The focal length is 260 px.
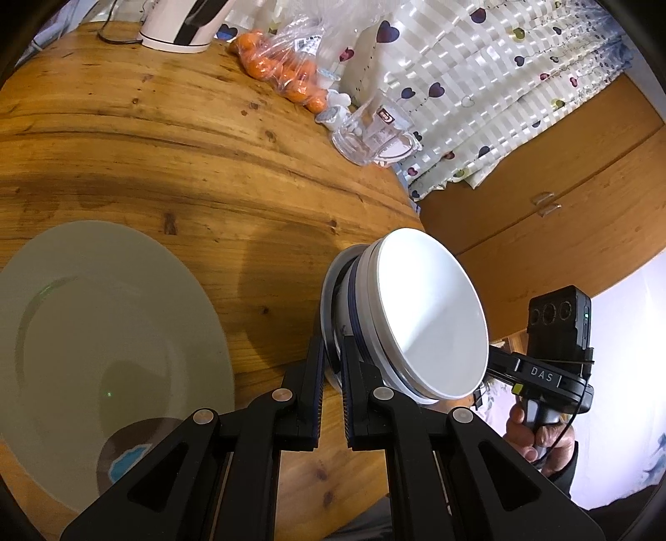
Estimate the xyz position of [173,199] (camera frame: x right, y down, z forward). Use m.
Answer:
(-0.121, -0.061, 0.162)

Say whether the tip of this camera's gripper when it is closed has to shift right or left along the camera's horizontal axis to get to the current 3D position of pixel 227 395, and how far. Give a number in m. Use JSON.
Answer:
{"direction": "left", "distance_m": 0.051}

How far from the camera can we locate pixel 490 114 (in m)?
0.654

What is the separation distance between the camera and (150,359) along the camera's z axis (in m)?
0.097

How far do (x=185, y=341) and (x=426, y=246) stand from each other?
0.518ft

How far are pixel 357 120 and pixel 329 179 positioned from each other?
0.404 ft

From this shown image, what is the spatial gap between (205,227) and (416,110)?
886mm

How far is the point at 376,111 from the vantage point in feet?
1.012

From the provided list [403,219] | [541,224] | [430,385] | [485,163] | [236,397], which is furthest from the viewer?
[485,163]

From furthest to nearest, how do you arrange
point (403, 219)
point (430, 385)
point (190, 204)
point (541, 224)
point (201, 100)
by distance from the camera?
1. point (541, 224)
2. point (403, 219)
3. point (201, 100)
4. point (190, 204)
5. point (430, 385)

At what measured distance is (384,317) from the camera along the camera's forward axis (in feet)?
0.376

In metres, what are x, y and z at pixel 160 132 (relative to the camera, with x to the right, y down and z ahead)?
(-0.159, -0.137, 0.169)

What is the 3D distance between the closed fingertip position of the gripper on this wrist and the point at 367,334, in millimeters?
22

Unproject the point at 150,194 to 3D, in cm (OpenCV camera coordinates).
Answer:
(-13.5, -6.3, 14.9)

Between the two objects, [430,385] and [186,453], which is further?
[430,385]

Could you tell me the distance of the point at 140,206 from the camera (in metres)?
0.141

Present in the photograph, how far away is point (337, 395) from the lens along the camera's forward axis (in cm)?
19.2

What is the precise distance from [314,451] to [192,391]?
10.5 cm

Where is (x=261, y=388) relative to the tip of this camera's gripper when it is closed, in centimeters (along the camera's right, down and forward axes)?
(-4.6, 3.8, 2.5)

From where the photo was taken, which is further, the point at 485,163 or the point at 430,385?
the point at 485,163

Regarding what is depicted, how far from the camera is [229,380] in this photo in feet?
0.371

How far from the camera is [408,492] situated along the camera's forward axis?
4.1 centimetres

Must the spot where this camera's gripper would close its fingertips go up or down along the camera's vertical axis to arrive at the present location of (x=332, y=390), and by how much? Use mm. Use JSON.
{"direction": "down", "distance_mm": 55}

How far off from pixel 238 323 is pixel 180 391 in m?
0.070

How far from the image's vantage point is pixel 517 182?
78.2 cm

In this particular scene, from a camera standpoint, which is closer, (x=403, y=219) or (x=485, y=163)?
(x=403, y=219)

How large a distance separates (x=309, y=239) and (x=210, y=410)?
0.195 meters
